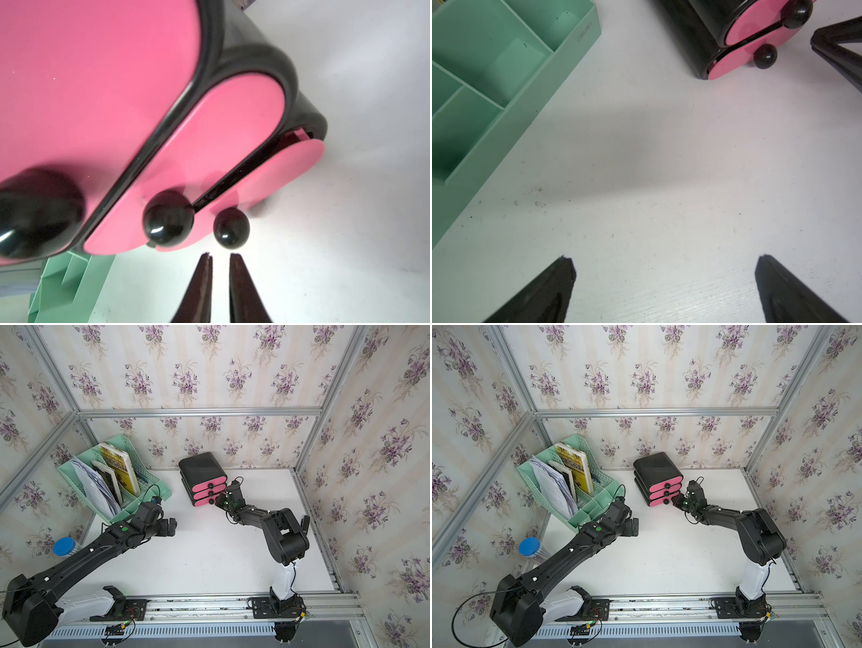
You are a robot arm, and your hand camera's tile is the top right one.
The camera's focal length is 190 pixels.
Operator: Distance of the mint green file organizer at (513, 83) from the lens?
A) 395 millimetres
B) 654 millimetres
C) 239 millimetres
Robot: C
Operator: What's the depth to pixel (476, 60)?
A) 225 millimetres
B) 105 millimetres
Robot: A
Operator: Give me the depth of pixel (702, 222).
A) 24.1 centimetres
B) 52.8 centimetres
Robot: A
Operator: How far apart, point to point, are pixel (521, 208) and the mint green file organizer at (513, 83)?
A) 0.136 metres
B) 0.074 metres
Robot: A
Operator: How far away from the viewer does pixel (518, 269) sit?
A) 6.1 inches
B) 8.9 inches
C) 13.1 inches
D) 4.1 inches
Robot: B
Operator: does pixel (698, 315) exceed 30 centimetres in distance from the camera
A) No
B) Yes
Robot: A
